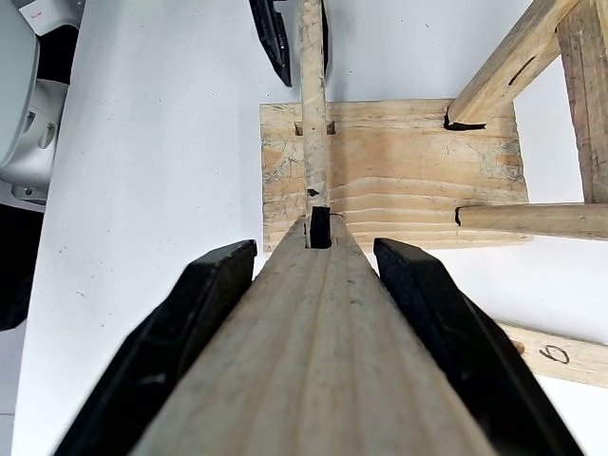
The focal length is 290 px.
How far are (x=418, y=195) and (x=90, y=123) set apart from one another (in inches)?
12.35

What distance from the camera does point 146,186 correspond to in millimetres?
271

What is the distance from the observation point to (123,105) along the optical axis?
282mm

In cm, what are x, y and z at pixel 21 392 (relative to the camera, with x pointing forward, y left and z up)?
(24.8, 25.2, -13.5)

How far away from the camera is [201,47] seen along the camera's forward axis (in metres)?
0.288

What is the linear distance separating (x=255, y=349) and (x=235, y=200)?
0.221m

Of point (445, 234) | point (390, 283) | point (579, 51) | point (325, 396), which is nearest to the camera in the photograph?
point (325, 396)

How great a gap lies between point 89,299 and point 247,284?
0.249 meters

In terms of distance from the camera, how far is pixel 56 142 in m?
0.280

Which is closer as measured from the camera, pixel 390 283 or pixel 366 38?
pixel 390 283

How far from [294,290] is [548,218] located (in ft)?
0.504

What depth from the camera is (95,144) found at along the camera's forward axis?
0.278m

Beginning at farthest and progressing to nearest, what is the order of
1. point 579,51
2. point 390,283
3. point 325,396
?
point 579,51
point 390,283
point 325,396

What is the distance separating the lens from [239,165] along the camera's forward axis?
0.271 m

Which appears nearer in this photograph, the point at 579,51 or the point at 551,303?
the point at 579,51

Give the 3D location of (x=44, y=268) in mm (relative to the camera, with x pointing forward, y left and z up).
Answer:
(263, 242, -27)

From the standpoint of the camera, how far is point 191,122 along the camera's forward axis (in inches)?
10.96

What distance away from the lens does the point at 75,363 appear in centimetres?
25.1

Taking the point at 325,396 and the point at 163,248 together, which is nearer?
the point at 325,396

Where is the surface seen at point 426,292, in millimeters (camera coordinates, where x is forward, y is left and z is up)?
(65, -26, -12)

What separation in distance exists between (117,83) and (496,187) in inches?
14.25

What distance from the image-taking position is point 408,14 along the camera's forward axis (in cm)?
28.8

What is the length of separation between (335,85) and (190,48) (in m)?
0.150
